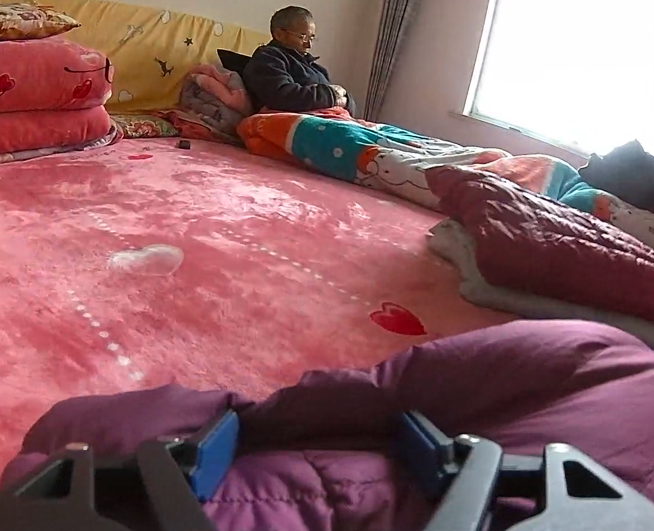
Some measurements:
> distance the pink bedspread @ (155, 268) and the spot at pixel (466, 29)
A. 45 in
B. 97 in
B. 97 in
> What distance separates the pink bedspread @ (155, 268) from the camera?
A. 7 in
B. 15 in
B. 15 in
> whats closer to the camera the spot at pixel (355, 25) or the spot at pixel (116, 175)
A. the spot at pixel (116, 175)
B. the spot at pixel (355, 25)
A. the spot at pixel (116, 175)
> Give the depth of the spot at pixel (646, 247) relative to the camera.
A. 41 in
B. 89 in
C. 19 in
C. 19 in
